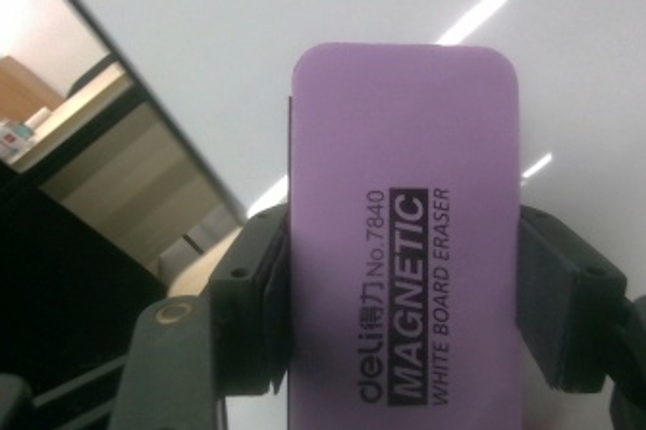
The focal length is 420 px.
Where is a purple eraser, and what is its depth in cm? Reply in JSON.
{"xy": [405, 363], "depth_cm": 8.5}
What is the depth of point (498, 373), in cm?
8.5
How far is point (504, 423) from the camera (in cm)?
8.4
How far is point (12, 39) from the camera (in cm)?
455.9
